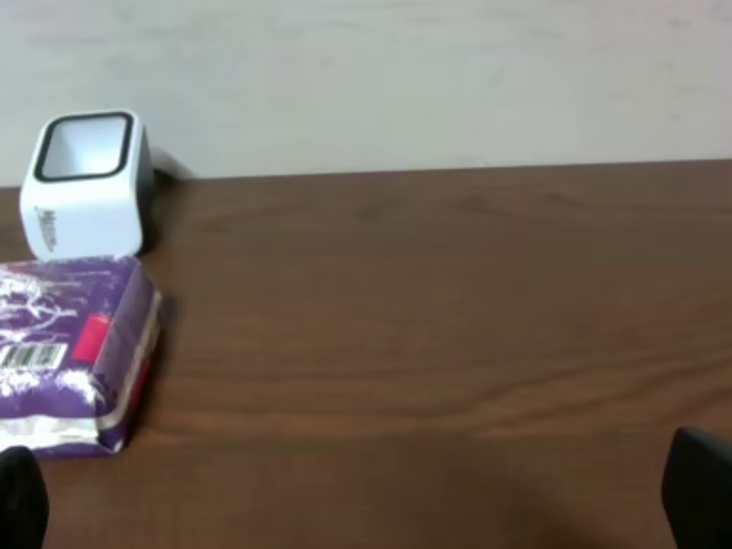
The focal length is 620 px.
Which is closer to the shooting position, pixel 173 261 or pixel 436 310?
pixel 436 310

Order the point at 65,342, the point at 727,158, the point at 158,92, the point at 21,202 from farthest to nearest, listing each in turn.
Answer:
the point at 727,158 > the point at 158,92 > the point at 21,202 > the point at 65,342

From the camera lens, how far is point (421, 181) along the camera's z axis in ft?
1.934

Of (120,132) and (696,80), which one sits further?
(696,80)

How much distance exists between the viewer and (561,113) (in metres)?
0.592

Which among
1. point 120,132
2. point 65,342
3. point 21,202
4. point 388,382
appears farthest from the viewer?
point 120,132

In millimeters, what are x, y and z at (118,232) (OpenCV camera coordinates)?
(-190, -32, 466)

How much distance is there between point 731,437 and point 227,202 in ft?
1.396

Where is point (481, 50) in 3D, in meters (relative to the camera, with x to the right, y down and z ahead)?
(0.104, -0.202, 0.559)

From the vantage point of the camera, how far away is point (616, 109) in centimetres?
59.2

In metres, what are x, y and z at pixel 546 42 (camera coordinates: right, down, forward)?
(0.162, -0.208, 0.558)

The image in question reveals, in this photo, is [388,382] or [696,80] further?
[696,80]

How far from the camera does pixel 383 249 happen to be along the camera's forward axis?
0.482 meters

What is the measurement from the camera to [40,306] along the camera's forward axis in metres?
0.319

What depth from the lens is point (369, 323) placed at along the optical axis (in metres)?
0.400

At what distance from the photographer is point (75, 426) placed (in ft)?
0.958

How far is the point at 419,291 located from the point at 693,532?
0.341 metres

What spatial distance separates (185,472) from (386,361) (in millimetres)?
130

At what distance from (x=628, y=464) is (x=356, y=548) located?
13.6 centimetres

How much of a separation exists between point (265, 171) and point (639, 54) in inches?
14.42

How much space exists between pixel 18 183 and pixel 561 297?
1.769 feet

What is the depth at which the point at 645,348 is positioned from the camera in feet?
1.221

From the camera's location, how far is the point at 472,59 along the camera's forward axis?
564mm
